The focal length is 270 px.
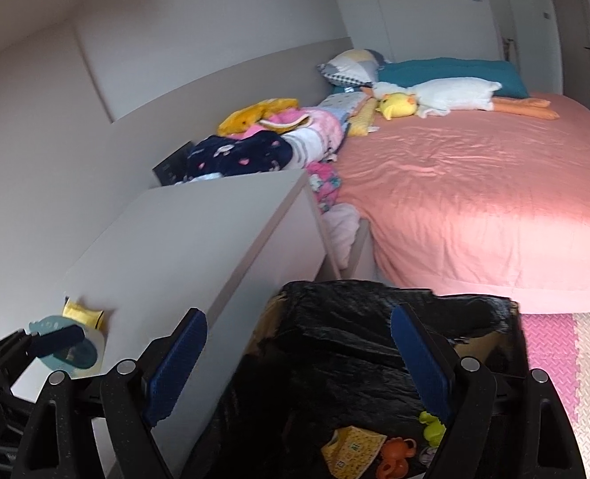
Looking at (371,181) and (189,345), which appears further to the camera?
(371,181)

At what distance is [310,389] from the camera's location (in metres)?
0.384

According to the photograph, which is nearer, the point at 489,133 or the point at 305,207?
the point at 305,207

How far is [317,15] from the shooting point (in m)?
1.541

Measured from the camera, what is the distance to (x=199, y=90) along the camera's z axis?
2.588ft

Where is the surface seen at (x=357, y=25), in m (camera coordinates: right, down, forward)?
(0.614, -2.133, 2.042)

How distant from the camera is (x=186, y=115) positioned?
0.759 metres

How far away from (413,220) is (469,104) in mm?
945

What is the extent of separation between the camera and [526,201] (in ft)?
1.884

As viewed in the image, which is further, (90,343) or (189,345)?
(90,343)

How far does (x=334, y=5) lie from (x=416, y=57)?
3.127 ft

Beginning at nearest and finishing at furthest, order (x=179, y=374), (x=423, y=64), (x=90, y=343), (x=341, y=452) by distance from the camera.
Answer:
(x=179, y=374), (x=90, y=343), (x=341, y=452), (x=423, y=64)

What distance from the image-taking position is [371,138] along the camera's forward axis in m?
1.113

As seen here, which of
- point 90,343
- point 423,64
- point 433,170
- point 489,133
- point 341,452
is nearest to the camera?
point 90,343

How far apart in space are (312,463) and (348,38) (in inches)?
116.92

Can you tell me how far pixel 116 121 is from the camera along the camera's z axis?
558mm

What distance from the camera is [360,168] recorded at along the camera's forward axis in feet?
3.067

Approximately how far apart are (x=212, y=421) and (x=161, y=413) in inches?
9.62

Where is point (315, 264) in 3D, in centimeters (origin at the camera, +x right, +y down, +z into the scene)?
(3.7, 4.5, 48.4)

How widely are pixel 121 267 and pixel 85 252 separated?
0.804 ft

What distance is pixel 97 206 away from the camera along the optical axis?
547 mm

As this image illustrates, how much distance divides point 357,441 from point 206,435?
0.234 meters

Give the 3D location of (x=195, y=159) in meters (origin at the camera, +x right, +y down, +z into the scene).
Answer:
(-0.276, -0.221, 0.702)
